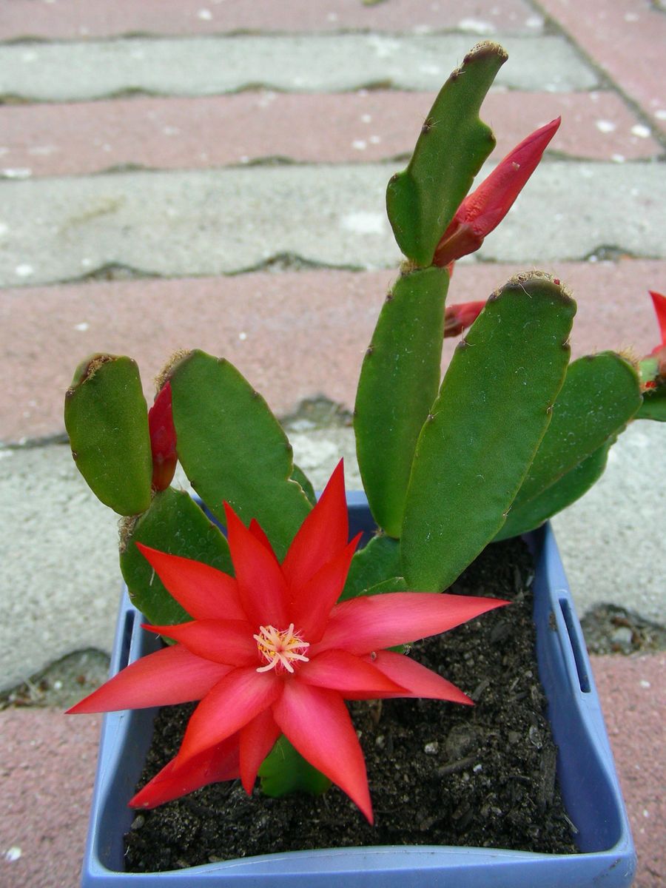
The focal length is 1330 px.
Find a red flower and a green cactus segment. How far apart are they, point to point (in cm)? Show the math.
Red flower: pixel (279, 654), depth: about 18.1 cm
Green cactus segment: pixel (485, 430), depth: about 20.1 cm
Gap in the image plane: about 4.3 cm
Depth gap = 20.1 - 18.1 = 2.0 cm
Distance = sqrt(gap in the image plane^2 + depth gap^2) = sqrt(4.3^2 + 2.0^2) = 4.7 cm
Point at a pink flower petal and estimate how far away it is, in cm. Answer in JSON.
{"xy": [397, 619], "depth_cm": 18.4}
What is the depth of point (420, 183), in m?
0.205
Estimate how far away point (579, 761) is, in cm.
22.0
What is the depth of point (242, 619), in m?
0.188
